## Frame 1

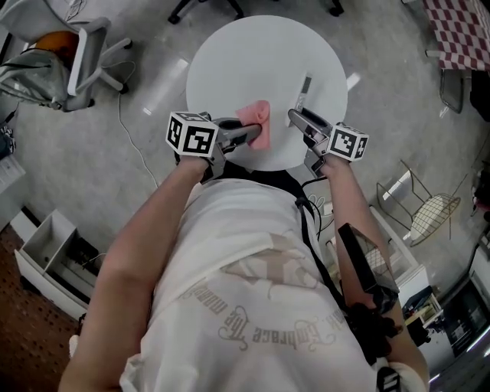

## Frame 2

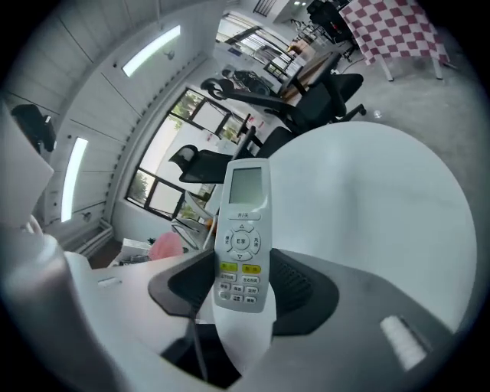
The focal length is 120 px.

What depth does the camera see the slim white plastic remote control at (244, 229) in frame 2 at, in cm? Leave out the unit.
9.2
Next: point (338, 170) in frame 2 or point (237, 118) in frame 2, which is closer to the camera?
point (338, 170) in frame 2
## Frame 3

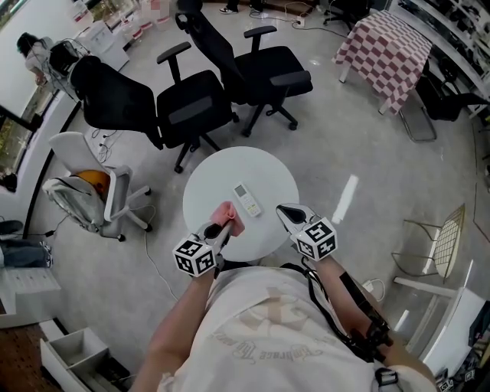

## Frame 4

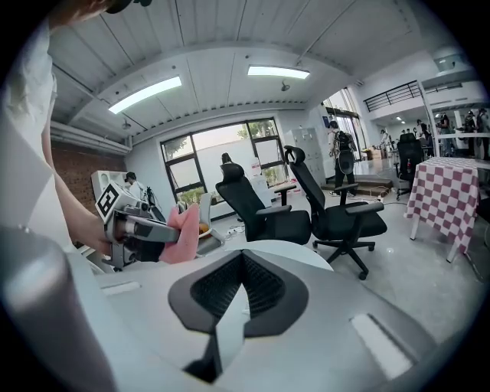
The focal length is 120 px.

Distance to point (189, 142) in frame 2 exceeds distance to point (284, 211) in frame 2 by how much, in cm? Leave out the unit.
256.1
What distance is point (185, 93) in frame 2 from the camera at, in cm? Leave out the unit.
245.6
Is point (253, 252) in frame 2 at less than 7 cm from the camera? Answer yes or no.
No
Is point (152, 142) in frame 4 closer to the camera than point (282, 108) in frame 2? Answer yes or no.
No
